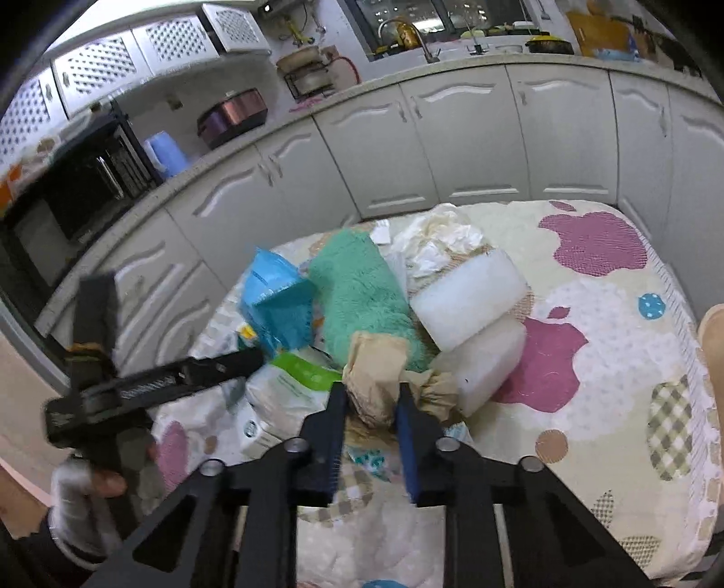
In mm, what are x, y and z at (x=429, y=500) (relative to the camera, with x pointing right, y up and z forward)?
(18, -49, 64)

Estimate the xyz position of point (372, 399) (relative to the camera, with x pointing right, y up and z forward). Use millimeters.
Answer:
(3, -32, 111)

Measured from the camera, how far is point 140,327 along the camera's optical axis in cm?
55.5

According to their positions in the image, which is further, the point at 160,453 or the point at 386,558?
the point at 160,453

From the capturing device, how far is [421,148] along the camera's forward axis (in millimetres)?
1077

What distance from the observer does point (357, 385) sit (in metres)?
0.11

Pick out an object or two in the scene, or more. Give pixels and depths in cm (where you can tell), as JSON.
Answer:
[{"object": "beige bin", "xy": [713, 335]}, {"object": "green cloth", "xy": [362, 289], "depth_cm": 18.3}, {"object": "blue bag", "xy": [276, 293], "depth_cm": 18.8}]

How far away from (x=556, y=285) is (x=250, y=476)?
0.25 metres

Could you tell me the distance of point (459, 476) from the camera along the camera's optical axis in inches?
2.44

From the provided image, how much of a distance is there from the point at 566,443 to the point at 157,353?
2.714 ft

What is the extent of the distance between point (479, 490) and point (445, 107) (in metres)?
1.28

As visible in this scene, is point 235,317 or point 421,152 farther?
point 421,152

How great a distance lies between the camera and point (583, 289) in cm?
18.2

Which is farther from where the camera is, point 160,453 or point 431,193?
point 431,193

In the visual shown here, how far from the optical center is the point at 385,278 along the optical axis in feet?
0.64

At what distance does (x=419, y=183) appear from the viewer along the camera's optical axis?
1.23 metres

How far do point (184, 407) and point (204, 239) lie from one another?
0.62 metres

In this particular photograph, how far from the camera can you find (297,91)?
1272 mm
